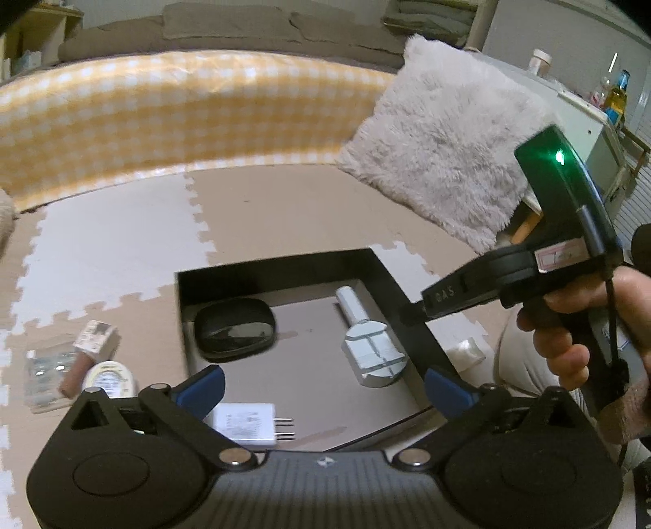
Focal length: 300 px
the black open box located at [284, 267] z-depth:
29 cm
range to the brown tube located at [77, 376]:
19 cm
measured depth of the black computer mouse located at [235, 333]:
26 cm
closest between the tape roll located at [109, 378] and the yellow checked bumper located at [162, 118]:
the tape roll
farther item, the fluffy pillow located at [443, 150] vs the white plug adapter located at [248, 425]:
the fluffy pillow
the spot at pixel [274, 261] / the round handle located at [372, 347] distance:
12 cm
the spot at pixel [119, 165] depth:
41 cm
